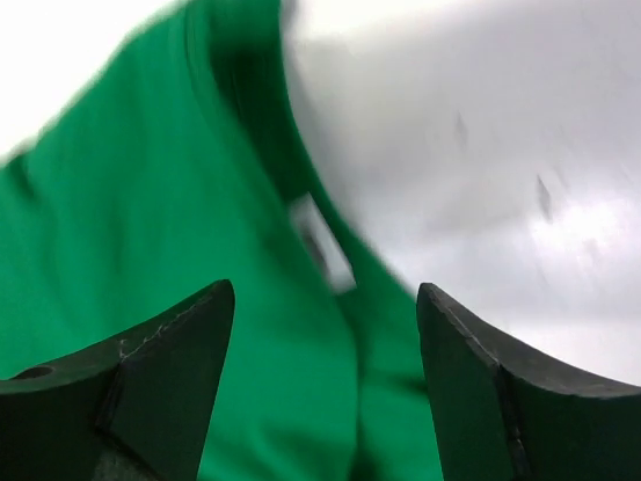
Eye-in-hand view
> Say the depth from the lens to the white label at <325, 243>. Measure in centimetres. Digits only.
16.5
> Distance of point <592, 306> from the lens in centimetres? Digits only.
15.8
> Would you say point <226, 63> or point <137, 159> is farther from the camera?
point <137, 159>
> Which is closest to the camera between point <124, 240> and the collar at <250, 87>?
collar at <250, 87>
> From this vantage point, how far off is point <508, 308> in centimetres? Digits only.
16.5
